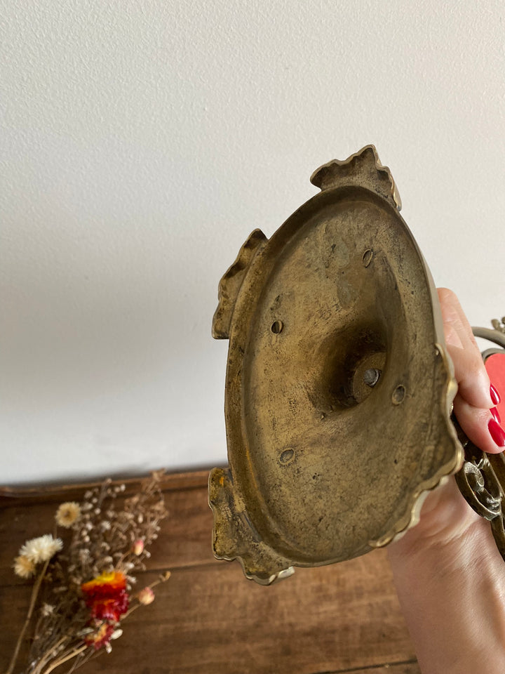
the red dried flower at (106, 596) width	27 millimetres
depth to the red dried flower at (106, 596)	386 millimetres
